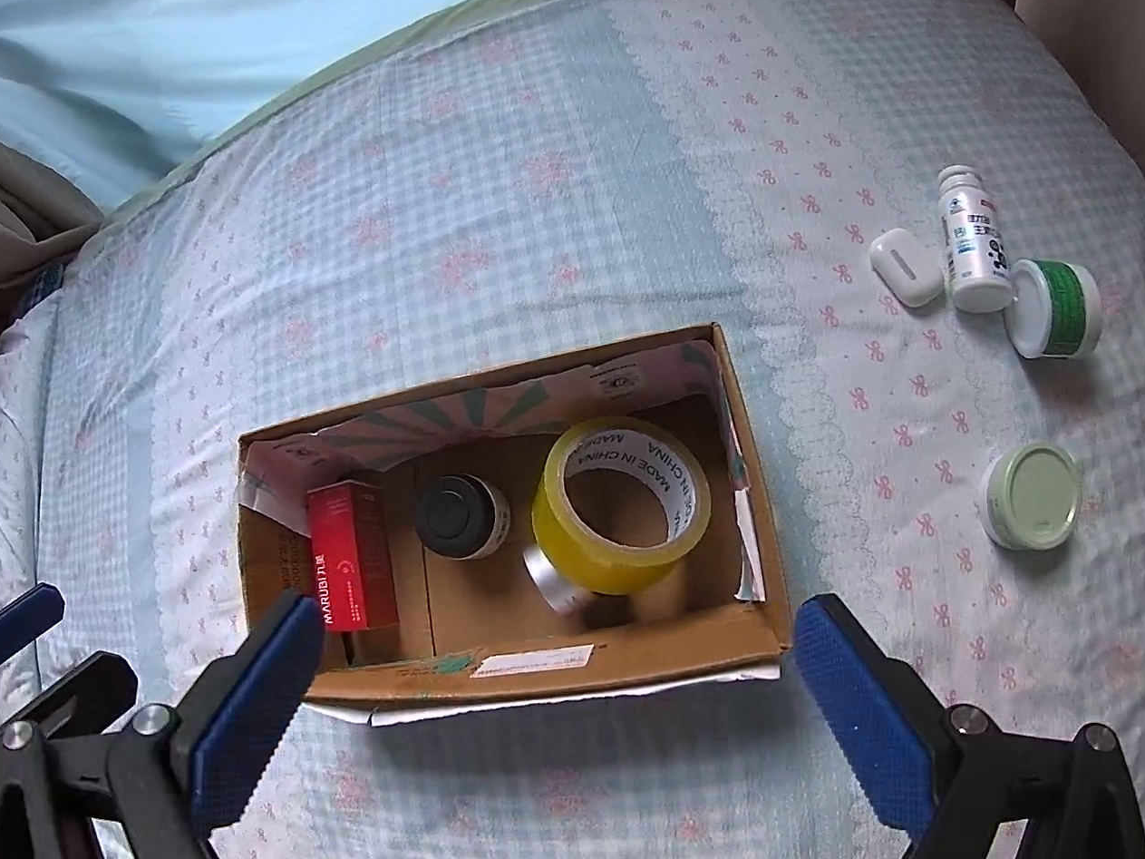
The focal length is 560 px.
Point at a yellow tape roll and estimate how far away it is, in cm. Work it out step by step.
Position in the image: (626, 445)
Opposite edges: (580, 587), (658, 429)
Apparent size = sqrt((658 - 580)^2 + (587 - 429)^2) = 176 px
Physical size: about 10.0 cm
Distance from the camera = focal length * physical size / apparent size = 560 * 10.0 / 176 = 31.8 cm
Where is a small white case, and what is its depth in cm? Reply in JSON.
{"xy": [908, 265], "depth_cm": 31.2}
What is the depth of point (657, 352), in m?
0.282
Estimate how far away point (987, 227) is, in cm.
27.3
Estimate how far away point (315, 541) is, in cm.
36.1
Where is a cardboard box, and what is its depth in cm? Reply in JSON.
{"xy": [475, 638], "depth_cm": 35.9}
